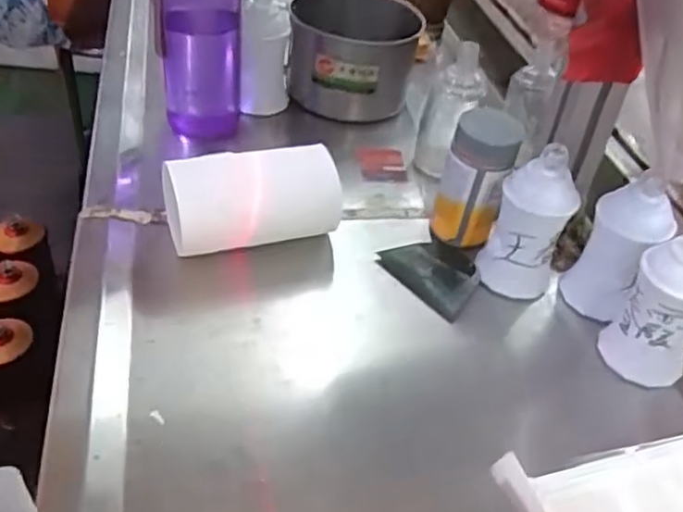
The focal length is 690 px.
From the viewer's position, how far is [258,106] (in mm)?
717

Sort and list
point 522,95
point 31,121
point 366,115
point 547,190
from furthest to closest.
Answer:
point 31,121, point 366,115, point 522,95, point 547,190

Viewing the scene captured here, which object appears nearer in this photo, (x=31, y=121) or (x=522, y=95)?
(x=522, y=95)

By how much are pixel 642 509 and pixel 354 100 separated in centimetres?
47.6

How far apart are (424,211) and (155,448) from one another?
0.298 m

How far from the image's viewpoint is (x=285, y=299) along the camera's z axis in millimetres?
544

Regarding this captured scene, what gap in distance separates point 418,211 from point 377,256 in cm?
8.0

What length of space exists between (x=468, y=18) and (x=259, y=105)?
0.379 m

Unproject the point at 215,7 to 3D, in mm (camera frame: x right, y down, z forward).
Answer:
(-117, -228, 636)

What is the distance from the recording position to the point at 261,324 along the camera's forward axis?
54.3 centimetres

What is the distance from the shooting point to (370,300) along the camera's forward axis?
1.767 feet

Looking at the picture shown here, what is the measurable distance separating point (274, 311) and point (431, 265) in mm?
129

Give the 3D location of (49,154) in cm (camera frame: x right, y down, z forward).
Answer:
(-57.0, -19.9, 135.0)

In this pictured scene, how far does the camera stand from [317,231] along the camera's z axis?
563mm

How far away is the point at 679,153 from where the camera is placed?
41.8 cm

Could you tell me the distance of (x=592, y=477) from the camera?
0.342 metres

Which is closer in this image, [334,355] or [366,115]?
[334,355]

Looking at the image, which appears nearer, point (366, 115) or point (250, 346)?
point (250, 346)

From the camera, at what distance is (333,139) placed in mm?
709

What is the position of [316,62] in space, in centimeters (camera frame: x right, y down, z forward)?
(-2.4, -18.9, 67.3)

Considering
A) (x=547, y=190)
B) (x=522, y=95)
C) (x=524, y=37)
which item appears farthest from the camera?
(x=524, y=37)

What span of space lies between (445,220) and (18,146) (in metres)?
1.139

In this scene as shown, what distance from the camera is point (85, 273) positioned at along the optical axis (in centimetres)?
73.5
